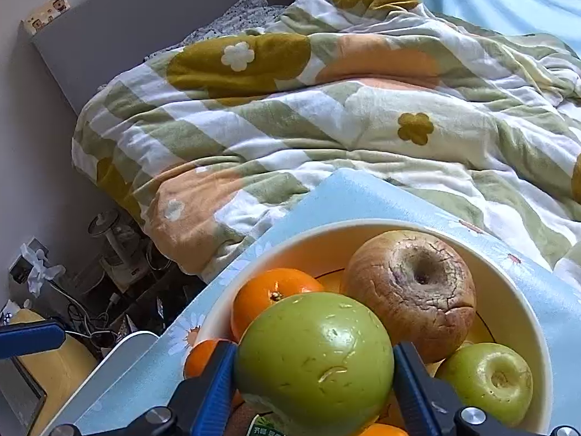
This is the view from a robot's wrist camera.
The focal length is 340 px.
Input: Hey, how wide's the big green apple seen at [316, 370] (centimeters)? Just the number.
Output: 5.1
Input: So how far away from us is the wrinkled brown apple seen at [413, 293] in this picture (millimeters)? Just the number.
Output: 145
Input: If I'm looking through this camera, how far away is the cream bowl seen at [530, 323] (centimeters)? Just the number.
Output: 15.6
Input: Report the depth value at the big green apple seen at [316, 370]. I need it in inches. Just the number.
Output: 3.7
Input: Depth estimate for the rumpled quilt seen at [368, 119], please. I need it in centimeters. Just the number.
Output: 56.7
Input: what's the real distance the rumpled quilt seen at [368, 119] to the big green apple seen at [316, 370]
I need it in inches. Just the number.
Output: 22.3
